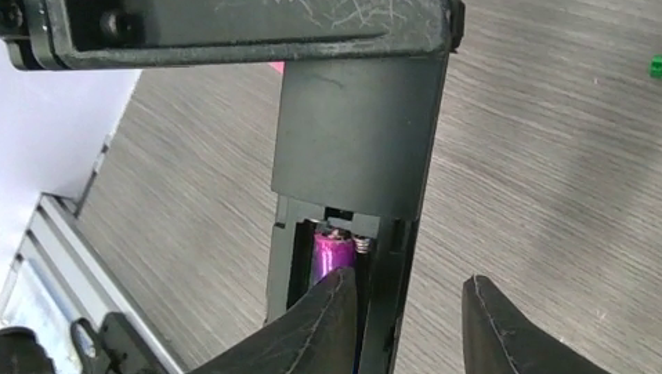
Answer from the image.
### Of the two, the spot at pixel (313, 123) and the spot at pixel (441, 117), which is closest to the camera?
spot at pixel (313, 123)

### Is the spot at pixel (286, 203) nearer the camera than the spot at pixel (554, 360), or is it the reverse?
spot at pixel (554, 360)

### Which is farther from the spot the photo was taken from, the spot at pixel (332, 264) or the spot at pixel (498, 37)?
spot at pixel (498, 37)

